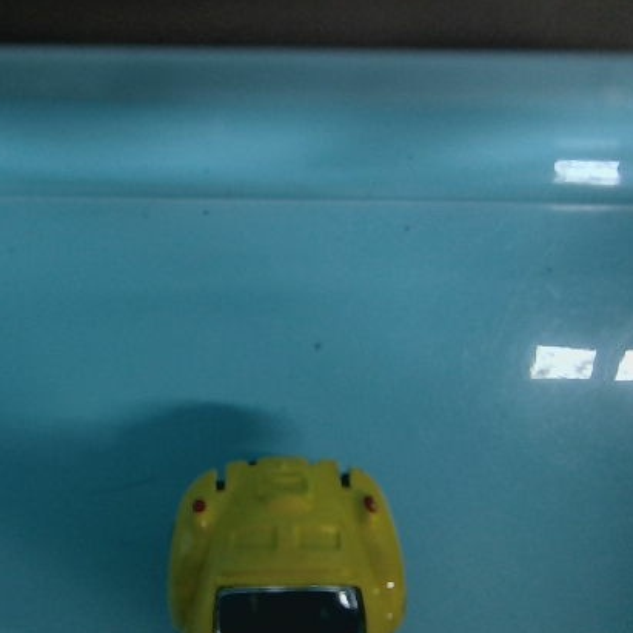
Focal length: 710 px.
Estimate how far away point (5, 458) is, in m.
0.170
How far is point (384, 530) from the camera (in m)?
0.131
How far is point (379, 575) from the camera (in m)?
0.126
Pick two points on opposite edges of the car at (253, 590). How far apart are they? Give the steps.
True span ≈ 4.3 cm
Edge pixels: (168, 590), (405, 590)
Apparent span = 405 - 168 = 237 px
